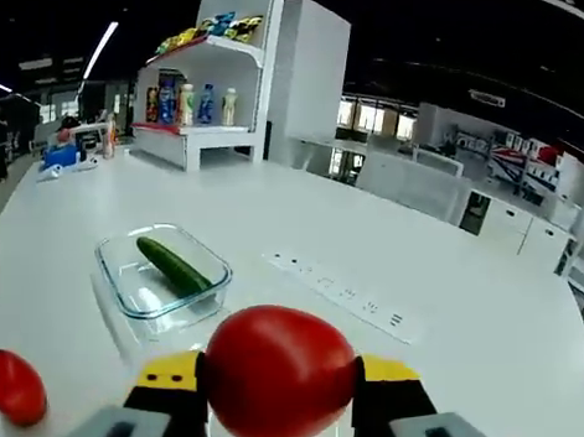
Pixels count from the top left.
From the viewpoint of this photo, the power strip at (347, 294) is 0.380 meters away.
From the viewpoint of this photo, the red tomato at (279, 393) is 0.072 meters away.
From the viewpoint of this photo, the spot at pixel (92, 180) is 0.745 meters away.
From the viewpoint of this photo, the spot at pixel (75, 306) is 0.251 meters away.
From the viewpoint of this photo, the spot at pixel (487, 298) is 0.392 meters away.
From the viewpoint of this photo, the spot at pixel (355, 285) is 0.406 meters away.
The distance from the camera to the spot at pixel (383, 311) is 0.350 meters.
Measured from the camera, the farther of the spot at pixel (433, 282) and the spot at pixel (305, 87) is the spot at pixel (305, 87).
